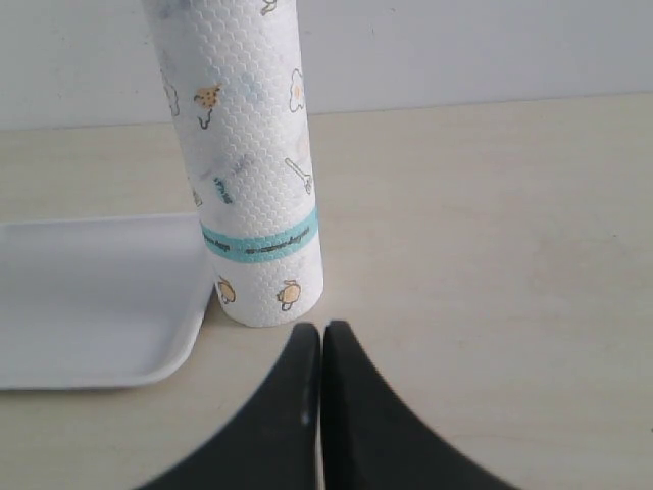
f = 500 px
Between pixel <361, 141> and pixel <606, 404>, the object deeper in the scene is pixel <361, 141>.
Pixel <66, 285> is at a depth of 42cm.
The estimated depth of pixel <254, 158> from the camera is 29cm.
The depth of pixel <40, 321> is 39cm.
Pixel <552, 463> appears at a camera distance of 26cm.
